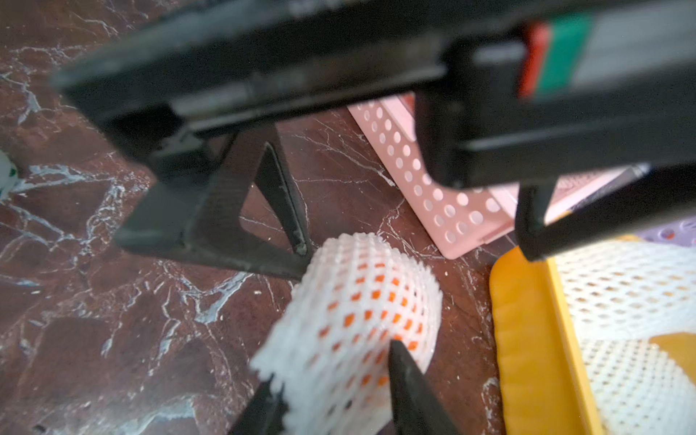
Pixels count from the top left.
Relative to the camera, pixel (611, 381) sits at a depth of 154 millimeters.
The camera depth at pixel (260, 286) is 161 millimeters.
Measured from the camera, pixel (574, 402) is 114 millimeters away.
The estimated depth of pixel (113, 333) from the camera is 129 millimeters.
Straight-line distance, pixel (611, 381) to pixel (489, 273): 89 millimeters.
Comparing pixel (360, 335) and pixel (489, 273), the more distant object is pixel (489, 273).
The segment joining pixel (63, 275) and pixel (360, 335) has a length of 170 millimeters.
By my estimate, pixel (63, 275) is 135 millimeters from the camera.
